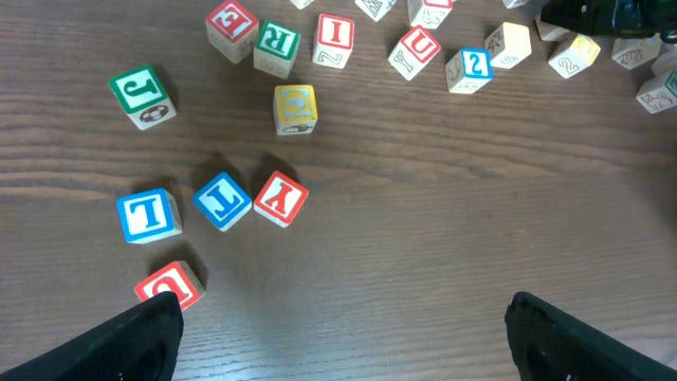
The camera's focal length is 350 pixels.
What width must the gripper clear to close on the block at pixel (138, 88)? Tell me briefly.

Around 0.03m, I'd say.

